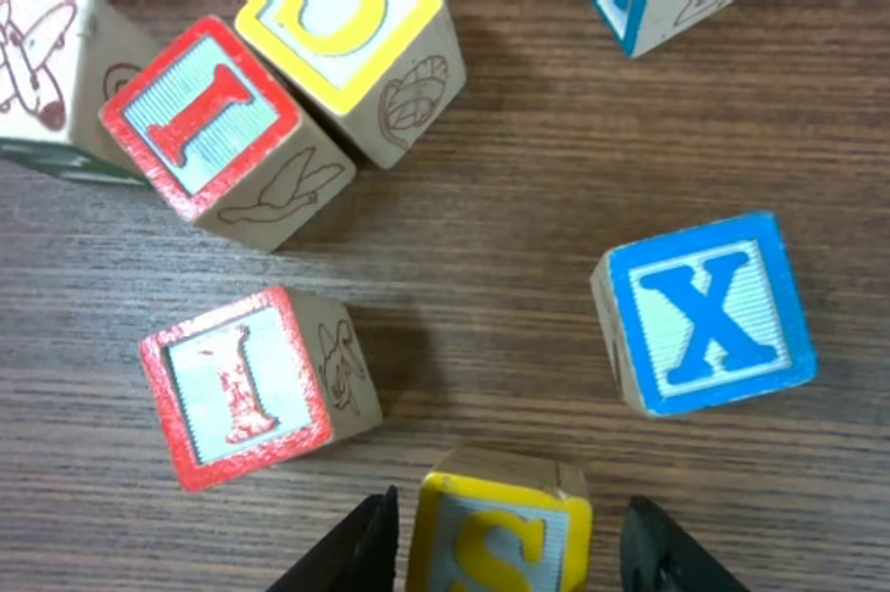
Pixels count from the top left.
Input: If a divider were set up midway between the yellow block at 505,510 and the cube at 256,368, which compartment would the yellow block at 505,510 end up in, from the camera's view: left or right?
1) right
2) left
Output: 1)
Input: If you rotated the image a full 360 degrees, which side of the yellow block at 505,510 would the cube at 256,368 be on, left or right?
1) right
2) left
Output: 2)
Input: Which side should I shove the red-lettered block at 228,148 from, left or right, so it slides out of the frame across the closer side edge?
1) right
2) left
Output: 1)
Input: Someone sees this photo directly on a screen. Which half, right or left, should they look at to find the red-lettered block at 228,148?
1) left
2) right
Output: 1)
